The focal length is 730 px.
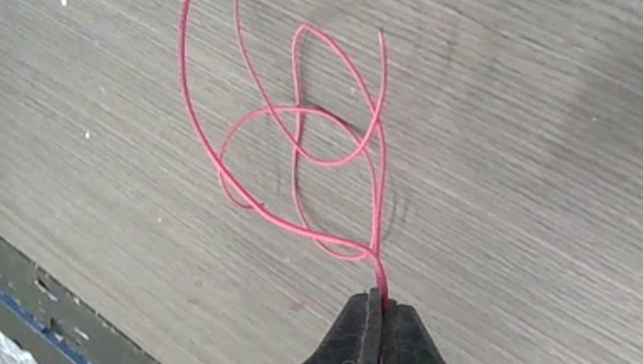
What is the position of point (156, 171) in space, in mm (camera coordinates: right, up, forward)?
(-68, 4, 313)

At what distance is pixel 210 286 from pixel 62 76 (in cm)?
11.0

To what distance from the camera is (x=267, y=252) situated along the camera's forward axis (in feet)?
0.942

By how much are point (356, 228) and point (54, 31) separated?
0.523 feet

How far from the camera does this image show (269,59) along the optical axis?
0.239 meters

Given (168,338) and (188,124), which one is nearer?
(188,124)

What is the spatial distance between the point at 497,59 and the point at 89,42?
182 mm

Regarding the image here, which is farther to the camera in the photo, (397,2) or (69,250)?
(69,250)

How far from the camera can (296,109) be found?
242 mm

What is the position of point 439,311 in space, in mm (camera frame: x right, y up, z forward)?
(40, -43, 239)

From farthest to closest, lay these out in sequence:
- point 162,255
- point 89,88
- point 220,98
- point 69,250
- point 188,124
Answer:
point 69,250 > point 162,255 > point 89,88 > point 188,124 > point 220,98

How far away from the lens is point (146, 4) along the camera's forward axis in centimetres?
26.8

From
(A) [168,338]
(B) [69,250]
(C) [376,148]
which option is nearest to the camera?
(C) [376,148]

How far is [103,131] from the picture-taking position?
1.068 ft

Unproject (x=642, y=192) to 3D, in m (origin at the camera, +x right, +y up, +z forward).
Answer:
(0.080, -0.002, 0.174)

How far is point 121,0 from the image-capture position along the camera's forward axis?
0.907 ft

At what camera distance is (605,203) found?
0.596 ft

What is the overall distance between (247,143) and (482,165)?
0.096 metres

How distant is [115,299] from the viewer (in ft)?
1.306

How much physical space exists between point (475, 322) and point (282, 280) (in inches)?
3.46

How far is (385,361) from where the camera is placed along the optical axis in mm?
106

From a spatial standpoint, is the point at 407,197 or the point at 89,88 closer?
the point at 407,197

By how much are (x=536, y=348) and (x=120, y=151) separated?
0.197 meters
